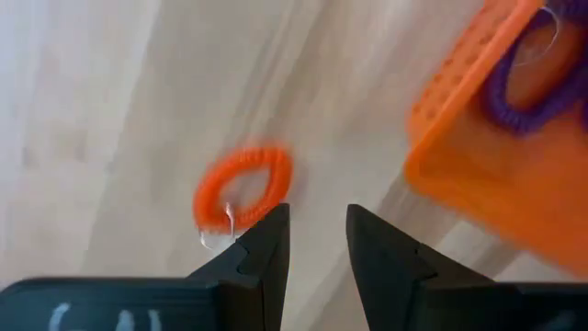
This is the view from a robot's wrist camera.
I need to line up with the purple spring keychain at (538, 78). How far sideways (millimetres)? right: 91 mm
In this picture, how far from the camera is the orange keychain at (244, 184) (millimetres)? 166 mm
vertical gripper-frame offset to the purple spring keychain at (538, 78) (millimetres)? up: 49 mm
What's the depth to the purple spring keychain at (538, 78) (millimetres)? 123 mm
